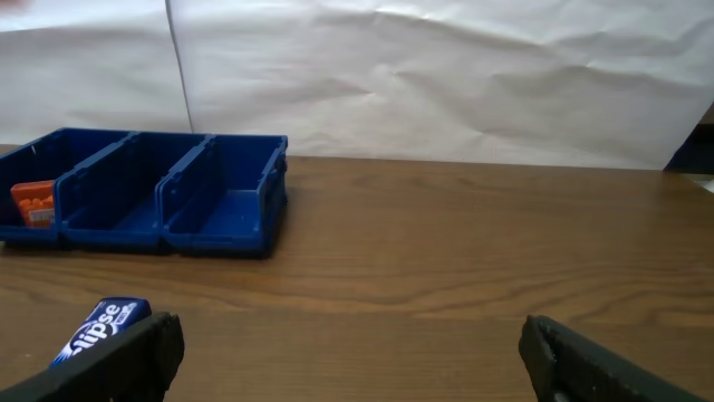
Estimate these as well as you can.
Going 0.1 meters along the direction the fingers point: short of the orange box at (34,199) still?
yes

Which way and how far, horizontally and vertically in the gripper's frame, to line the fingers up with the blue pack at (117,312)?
0.186 meters to the left; 0.132 meters down

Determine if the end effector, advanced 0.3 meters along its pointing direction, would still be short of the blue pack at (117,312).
no

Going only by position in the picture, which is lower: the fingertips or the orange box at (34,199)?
the fingertips

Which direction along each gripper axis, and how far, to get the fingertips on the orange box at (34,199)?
0.335 meters to the left; 0.098 meters down; 0.251 meters forward

